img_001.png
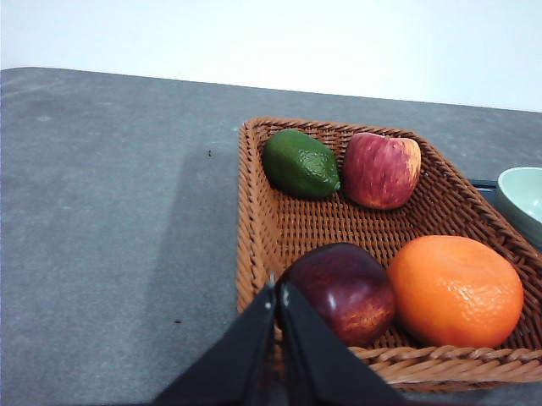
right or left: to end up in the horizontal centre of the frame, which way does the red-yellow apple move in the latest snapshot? left
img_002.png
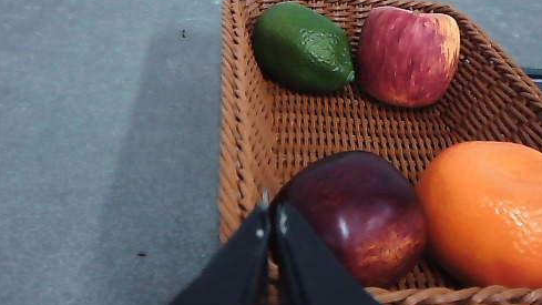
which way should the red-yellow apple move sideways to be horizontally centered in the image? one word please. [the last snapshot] left
